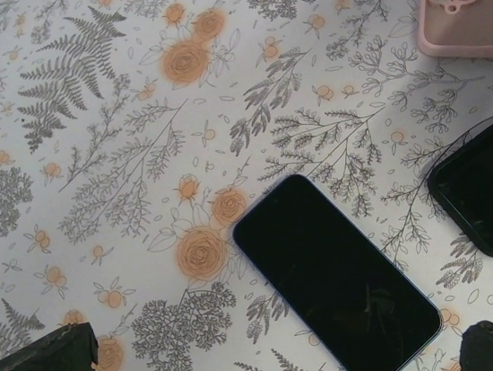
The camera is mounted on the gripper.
Measuring sideways from the phone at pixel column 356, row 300, which edge of the frame, left or right, could a ruler reach in the shortest distance?
=> right
For the quickest grab of the pink case at pixel column 475, row 32, should the gripper parked at the left or right edge of the picture be used?
=> right
